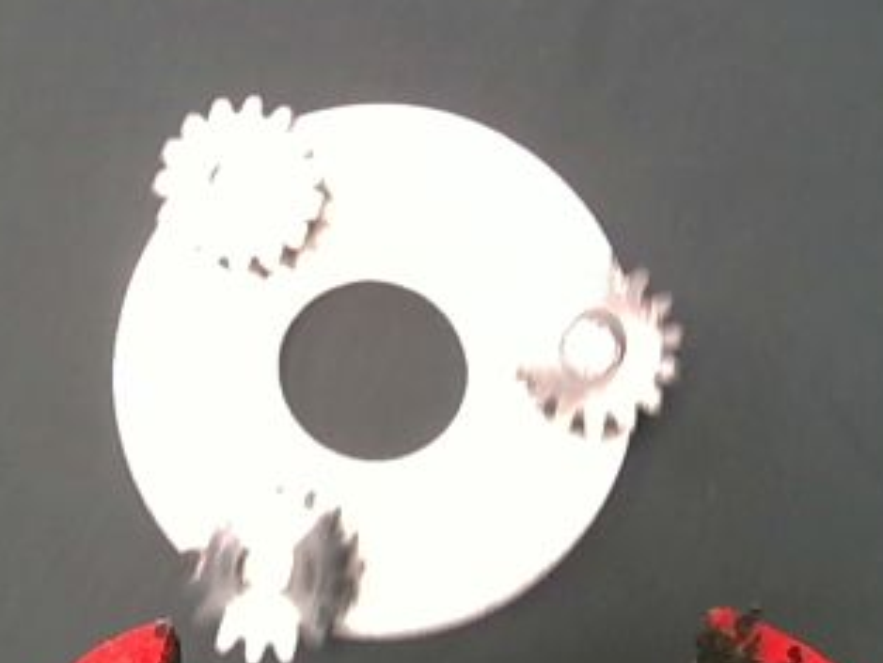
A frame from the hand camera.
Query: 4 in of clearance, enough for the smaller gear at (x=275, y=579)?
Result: Yep.
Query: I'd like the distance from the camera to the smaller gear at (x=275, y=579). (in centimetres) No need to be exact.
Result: 26 cm.
